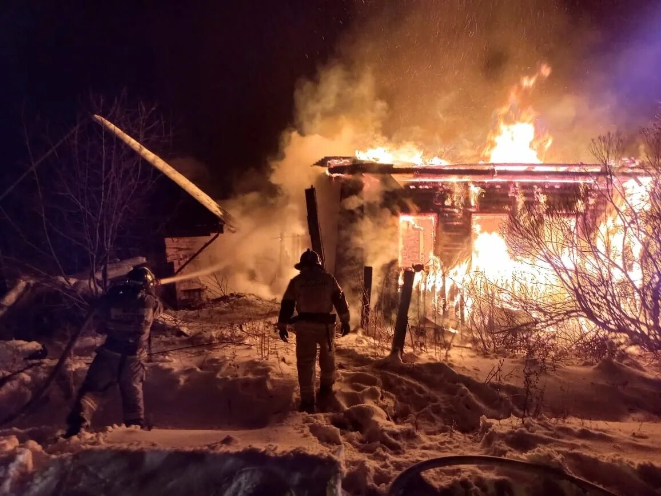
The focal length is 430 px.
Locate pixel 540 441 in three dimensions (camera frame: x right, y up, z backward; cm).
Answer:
(188, -174, -388)

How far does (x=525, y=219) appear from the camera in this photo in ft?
20.5

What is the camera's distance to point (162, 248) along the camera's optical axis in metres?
12.5

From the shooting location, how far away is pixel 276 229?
55.0 feet

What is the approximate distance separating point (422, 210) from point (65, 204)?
8.79 meters

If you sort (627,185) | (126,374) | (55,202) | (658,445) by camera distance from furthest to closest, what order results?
(55,202) → (627,185) → (126,374) → (658,445)

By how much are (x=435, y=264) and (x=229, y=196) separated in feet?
40.5

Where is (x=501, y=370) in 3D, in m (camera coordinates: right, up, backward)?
(2.39, -1.71, -6.02)

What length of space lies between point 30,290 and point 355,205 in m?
7.34

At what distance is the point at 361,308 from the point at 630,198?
4.65 metres

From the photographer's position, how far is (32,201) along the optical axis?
10211 millimetres

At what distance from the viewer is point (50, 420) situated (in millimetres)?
5371

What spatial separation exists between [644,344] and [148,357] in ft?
21.4

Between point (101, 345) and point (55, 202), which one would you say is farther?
point (55, 202)

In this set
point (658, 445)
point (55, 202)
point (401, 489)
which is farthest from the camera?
point (55, 202)

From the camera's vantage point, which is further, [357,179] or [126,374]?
[357,179]

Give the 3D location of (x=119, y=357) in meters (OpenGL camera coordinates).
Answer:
(-2.41, -1.25, -4.95)

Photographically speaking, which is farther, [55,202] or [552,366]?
[55,202]

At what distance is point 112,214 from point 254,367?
3098mm

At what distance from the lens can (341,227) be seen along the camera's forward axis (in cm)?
1122

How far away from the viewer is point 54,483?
10.8ft

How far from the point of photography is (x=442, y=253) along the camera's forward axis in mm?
11477

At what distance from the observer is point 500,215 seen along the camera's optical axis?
11.3 m
